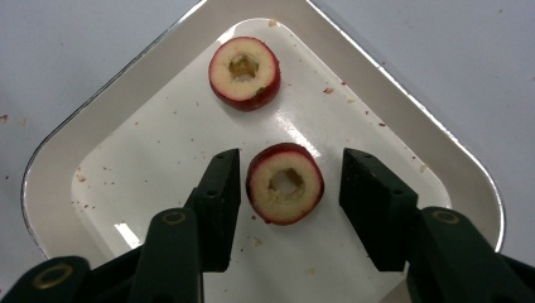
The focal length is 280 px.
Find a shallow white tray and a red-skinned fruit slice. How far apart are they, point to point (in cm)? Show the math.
Shallow white tray: at (117, 166), depth ≈ 12.9 cm
Red-skinned fruit slice: at (284, 179), depth ≈ 10.4 cm
Offset across the image ≈ 7.7 cm
Depth offset = 12.9 - 10.4 = 2.5 cm
Straight-line distance = sqrt(offset across the image^2 + depth offset^2) = sqrt(7.7^2 + 2.5^2) = 8.1 cm
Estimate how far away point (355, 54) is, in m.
0.11
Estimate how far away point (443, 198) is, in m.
0.11
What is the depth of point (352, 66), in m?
0.11
